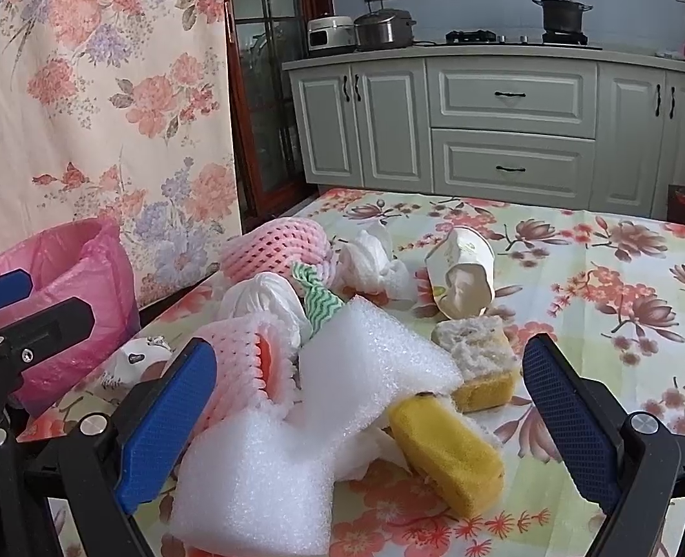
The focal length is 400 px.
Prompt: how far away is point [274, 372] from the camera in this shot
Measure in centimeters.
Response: The camera is 20.1 cm from point [274, 372].

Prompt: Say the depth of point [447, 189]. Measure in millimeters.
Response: Its depth is about 1788 mm.

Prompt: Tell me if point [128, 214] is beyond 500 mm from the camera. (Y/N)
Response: Y

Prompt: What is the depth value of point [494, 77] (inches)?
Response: 54.7 in or so.

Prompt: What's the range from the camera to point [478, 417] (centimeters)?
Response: The camera is 23.3 cm from point [478, 417].

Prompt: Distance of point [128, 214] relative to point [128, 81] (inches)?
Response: I'd say 9.1 in.

